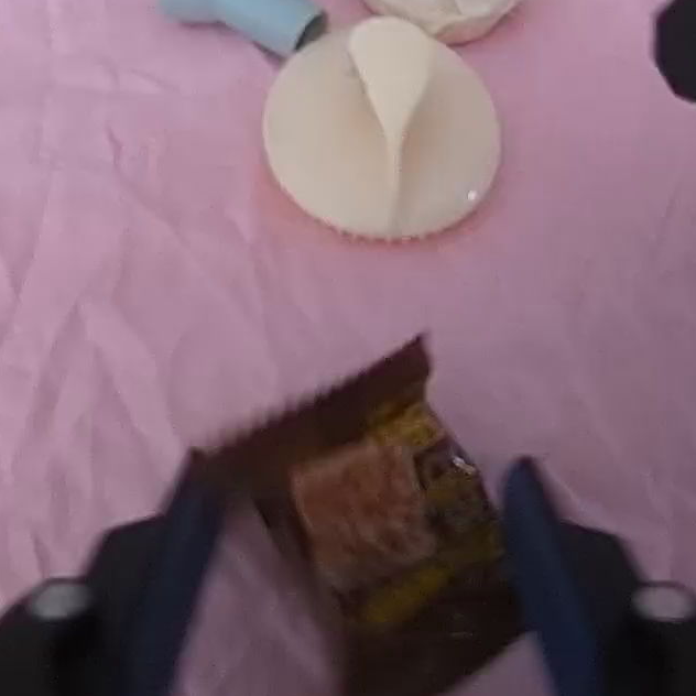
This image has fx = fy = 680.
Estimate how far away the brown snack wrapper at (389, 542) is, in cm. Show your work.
Physical size ≈ 3.4 cm
Opposite edges: (308, 585), (485, 492)
Size in pixels = sqrt((485 - 308)^2 + (585 - 492)^2) = 200 px
Depth = focal length * physical size / size in pixels = 680 * 3.4 / 200 = 11.6 cm
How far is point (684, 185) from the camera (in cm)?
16.7
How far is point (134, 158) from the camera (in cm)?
16.8
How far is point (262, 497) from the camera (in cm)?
11.8
